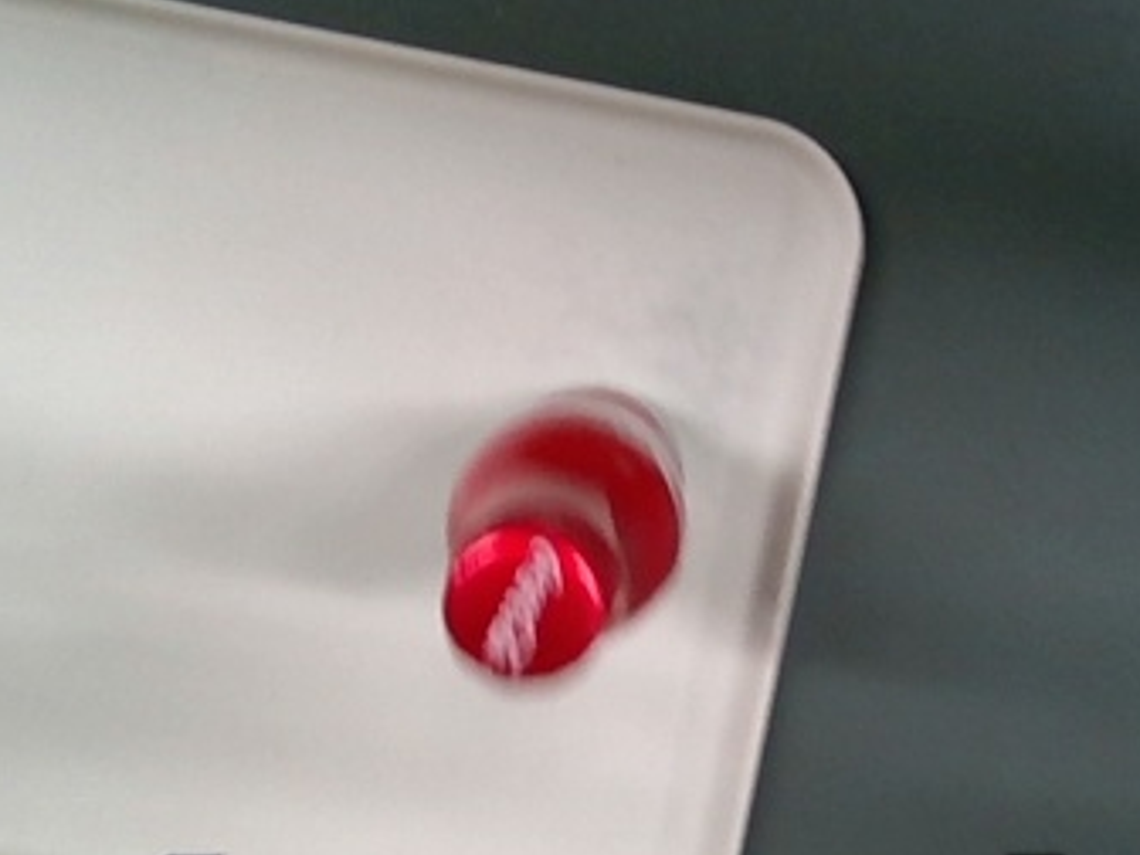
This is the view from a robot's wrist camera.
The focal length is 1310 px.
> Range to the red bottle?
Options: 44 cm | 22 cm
22 cm
